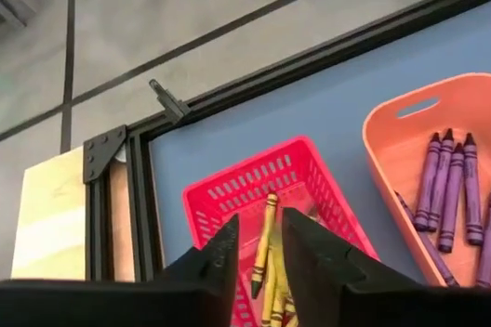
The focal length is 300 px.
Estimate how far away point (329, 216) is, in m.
0.24
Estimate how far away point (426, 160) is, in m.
0.25
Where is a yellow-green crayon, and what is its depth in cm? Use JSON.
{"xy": [279, 297], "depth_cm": 24.3}
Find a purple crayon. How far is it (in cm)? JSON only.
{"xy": [485, 272], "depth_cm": 20.7}
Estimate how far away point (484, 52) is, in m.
0.28
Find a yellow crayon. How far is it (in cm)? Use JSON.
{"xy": [272, 199], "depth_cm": 27.7}
